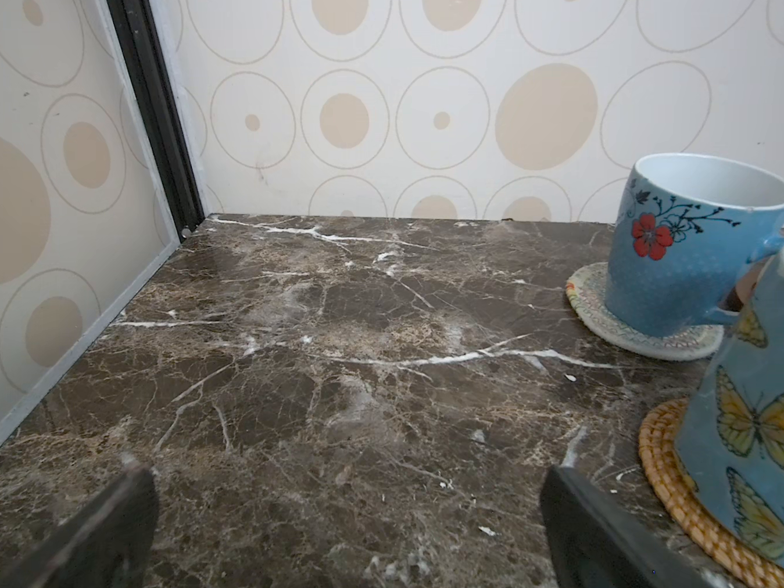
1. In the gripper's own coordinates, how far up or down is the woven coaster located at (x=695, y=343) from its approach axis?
8.2 cm down.
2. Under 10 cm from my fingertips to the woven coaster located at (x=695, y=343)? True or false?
False.
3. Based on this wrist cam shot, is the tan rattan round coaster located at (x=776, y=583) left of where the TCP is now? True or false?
False.
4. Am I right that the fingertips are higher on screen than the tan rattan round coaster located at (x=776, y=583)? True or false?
True.
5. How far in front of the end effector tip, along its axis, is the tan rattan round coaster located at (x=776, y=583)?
3.0 cm.
